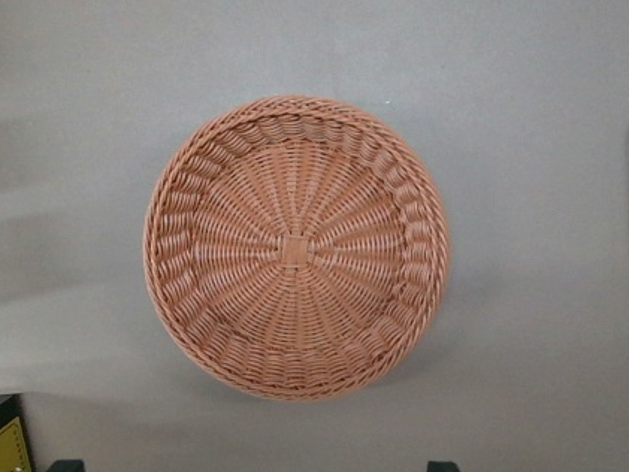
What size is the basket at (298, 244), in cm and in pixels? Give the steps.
Real size ≈ 28.9 cm
Edges: (178, 154), (415, 343)
Apparent size = √((415 − 178)² + (343 − 154)²) = 303 px
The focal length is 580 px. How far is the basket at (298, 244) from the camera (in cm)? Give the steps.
Depth = focal length × real size / apparent size = 580 × 28.9 / 303 = 55.3 cm
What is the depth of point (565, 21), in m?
0.555
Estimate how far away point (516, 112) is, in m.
0.572
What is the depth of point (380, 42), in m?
0.566
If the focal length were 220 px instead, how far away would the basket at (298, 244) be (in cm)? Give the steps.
Depth = focal length × real size / apparent size = 220 × 28.9 / 303 = 21.0 cm
